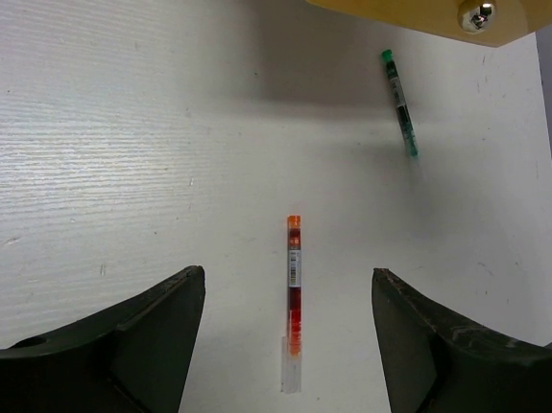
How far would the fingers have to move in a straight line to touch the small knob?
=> I estimate 21.0 cm.
